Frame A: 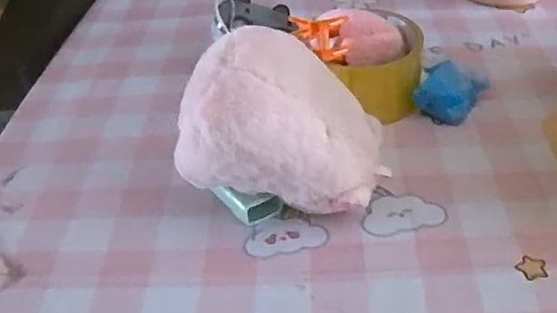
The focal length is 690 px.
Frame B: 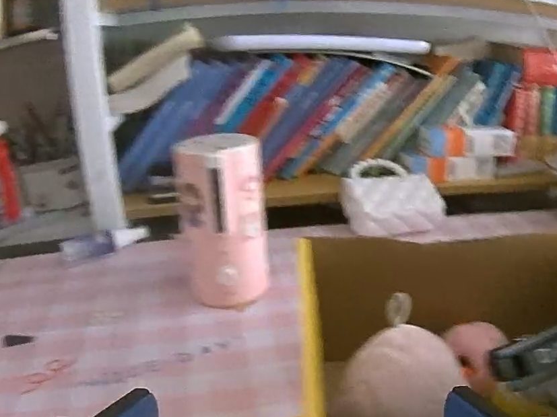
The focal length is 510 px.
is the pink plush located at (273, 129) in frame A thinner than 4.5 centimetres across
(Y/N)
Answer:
N
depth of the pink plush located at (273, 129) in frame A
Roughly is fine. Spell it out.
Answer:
thirty centimetres
